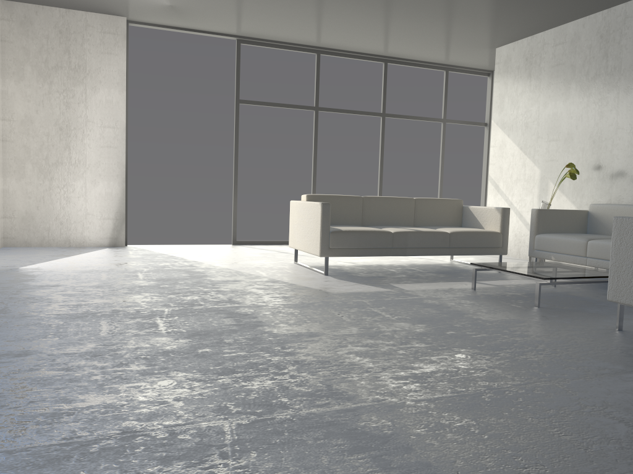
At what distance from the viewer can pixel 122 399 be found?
170 centimetres

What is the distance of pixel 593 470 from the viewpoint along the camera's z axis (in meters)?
1.35

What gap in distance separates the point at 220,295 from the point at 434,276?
1964 millimetres

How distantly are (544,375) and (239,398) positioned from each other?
1.16m

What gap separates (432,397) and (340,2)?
14.5 ft

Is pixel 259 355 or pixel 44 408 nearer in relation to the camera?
pixel 44 408

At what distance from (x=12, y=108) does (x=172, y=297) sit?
3601 mm

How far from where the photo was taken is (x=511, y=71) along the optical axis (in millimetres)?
6413

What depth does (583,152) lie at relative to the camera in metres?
5.44

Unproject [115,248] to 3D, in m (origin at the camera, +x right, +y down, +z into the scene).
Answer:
(-2.18, 0.12, 5.93)

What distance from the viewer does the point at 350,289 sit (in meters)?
3.82

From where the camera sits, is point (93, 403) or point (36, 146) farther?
point (36, 146)

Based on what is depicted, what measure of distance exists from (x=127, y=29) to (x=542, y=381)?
5730mm

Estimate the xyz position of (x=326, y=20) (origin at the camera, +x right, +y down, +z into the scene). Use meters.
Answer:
(0.11, -2.30, 5.82)

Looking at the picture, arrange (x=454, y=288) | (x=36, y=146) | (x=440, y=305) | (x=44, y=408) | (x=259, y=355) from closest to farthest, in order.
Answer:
(x=44, y=408) < (x=259, y=355) < (x=440, y=305) < (x=454, y=288) < (x=36, y=146)

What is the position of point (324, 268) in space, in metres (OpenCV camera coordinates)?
(0.06, 0.25, 4.46)

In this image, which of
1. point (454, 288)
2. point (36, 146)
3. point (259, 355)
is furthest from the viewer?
point (36, 146)

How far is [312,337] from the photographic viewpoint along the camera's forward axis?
2507mm

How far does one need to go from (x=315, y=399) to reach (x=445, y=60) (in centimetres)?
650

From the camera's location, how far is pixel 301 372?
2.02 metres

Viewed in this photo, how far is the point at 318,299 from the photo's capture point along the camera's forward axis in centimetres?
342

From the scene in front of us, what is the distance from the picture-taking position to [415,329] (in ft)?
8.97

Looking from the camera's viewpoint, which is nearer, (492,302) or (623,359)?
(623,359)
